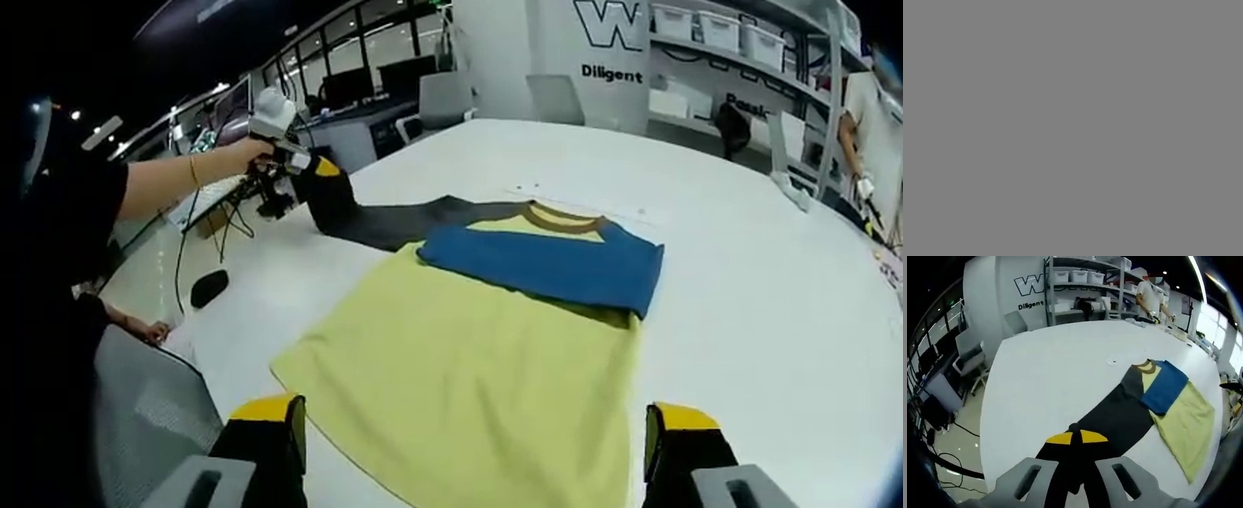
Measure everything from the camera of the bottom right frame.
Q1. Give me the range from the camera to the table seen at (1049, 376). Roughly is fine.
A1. Approximately 34 cm.

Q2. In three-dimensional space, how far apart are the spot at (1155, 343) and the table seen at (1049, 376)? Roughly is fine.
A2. Approximately 69 cm.

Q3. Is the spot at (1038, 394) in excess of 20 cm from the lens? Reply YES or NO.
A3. YES.

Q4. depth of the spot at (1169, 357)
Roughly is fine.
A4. Approximately 45 cm.

